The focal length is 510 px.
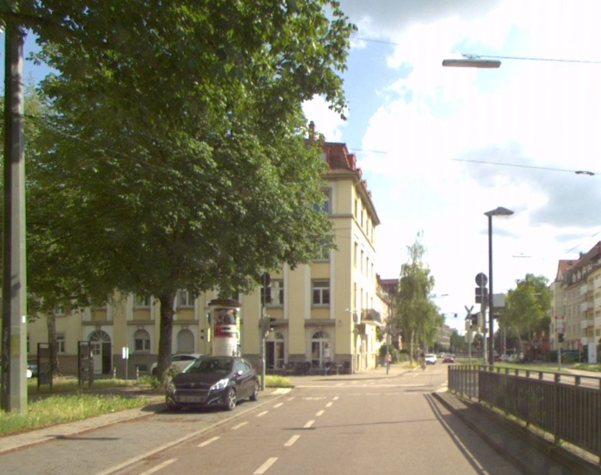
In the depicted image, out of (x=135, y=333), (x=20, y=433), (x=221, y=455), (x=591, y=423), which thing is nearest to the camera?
(x=591, y=423)

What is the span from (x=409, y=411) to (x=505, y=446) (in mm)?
5878

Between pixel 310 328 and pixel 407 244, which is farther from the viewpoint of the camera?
pixel 407 244

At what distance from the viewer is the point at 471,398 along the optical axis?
1234 centimetres

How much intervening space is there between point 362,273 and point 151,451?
36.4m

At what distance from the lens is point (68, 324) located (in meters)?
44.3

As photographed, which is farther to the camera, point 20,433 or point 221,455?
point 20,433

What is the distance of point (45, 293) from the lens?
20875mm

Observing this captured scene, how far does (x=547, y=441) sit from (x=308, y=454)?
3843mm

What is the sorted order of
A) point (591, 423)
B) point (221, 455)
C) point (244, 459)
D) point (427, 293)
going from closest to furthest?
point (591, 423), point (244, 459), point (221, 455), point (427, 293)

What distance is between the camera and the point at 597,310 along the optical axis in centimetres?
7226

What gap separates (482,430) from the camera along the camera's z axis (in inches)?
337

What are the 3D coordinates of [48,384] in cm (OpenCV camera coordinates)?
(-947, 571, 2047)

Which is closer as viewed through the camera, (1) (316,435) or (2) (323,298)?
(1) (316,435)

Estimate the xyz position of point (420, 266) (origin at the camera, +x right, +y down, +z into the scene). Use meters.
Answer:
(14.52, 3.28, 59.49)

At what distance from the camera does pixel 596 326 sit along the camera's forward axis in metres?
71.8

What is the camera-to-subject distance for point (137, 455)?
836 cm

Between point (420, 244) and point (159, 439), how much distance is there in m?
53.4

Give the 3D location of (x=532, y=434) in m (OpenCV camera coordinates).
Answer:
(3.56, 2.94, 6.88)

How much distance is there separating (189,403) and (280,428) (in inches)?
124

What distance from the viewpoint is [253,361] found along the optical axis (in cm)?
3927

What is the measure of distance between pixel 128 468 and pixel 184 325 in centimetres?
3456

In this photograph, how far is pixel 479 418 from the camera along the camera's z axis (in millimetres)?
9938
